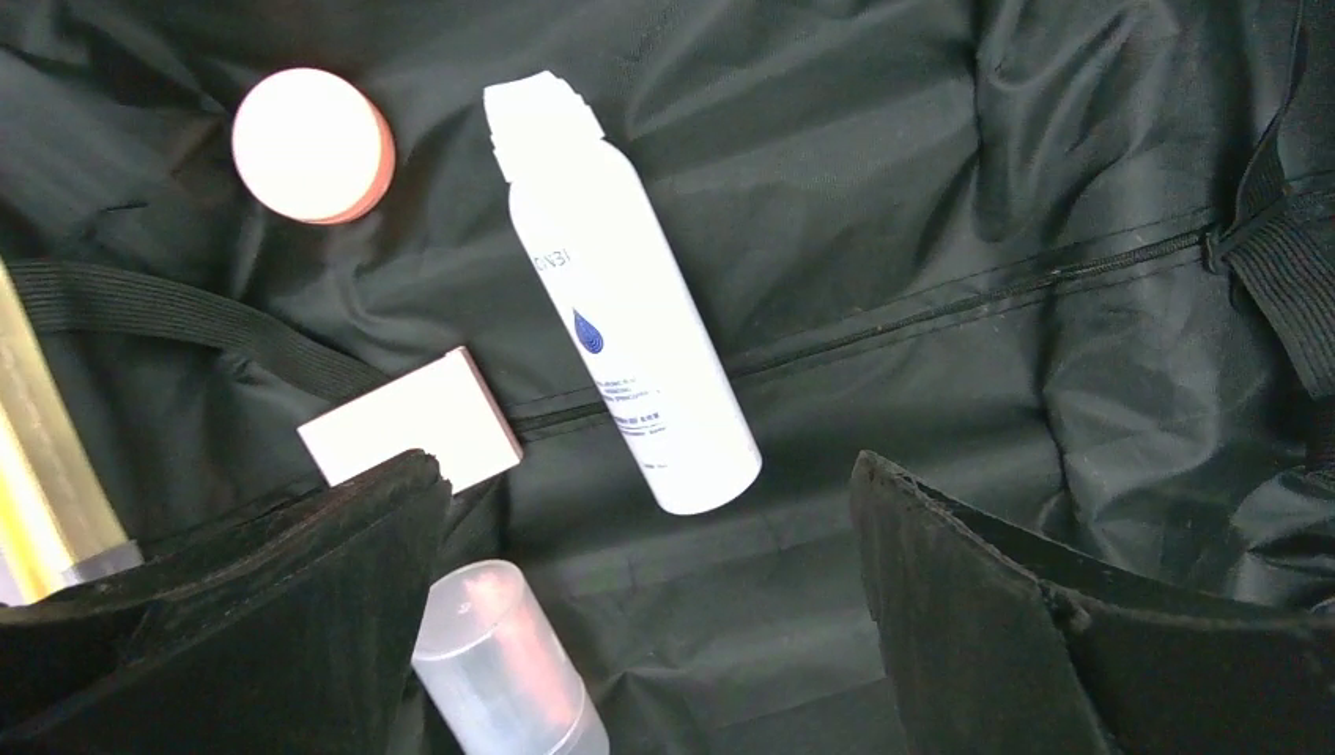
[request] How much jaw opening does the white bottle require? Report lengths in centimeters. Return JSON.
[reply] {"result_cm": 4.1}
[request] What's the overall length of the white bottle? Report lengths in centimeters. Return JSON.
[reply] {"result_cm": 15.6}
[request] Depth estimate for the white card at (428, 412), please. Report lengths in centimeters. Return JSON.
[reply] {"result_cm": 27.3}
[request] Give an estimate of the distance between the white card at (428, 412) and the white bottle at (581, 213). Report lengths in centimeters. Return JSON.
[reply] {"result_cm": 11.2}
